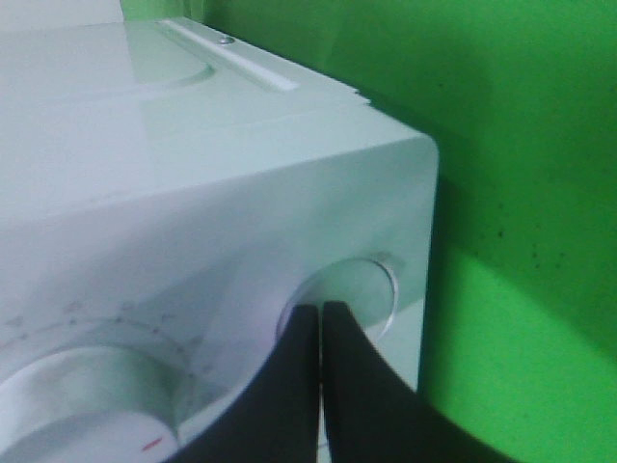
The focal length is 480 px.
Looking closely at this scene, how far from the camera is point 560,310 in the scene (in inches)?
4.34

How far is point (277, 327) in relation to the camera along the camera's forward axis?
0.11 metres

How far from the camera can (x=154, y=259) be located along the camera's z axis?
94 mm

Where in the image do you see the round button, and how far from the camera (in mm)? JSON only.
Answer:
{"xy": [364, 288], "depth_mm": 119}

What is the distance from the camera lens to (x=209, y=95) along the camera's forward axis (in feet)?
0.47

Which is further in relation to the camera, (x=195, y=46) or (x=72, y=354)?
(x=195, y=46)

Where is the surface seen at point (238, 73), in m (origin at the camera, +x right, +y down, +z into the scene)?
(-0.024, -0.049, 0.167)

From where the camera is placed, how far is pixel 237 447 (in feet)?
0.21

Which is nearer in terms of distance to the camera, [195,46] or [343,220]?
[343,220]

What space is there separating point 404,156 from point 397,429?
0.06 m

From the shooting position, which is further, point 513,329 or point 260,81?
point 260,81

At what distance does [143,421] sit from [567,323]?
9.2 centimetres

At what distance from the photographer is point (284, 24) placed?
21.0 centimetres

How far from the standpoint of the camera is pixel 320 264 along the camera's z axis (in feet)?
0.36

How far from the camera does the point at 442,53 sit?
4.98 inches

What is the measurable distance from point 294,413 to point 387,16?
11.6 cm

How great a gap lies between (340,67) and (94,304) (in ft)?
0.39

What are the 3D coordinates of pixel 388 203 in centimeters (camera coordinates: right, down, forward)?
(1.9, -0.3, 11.2)
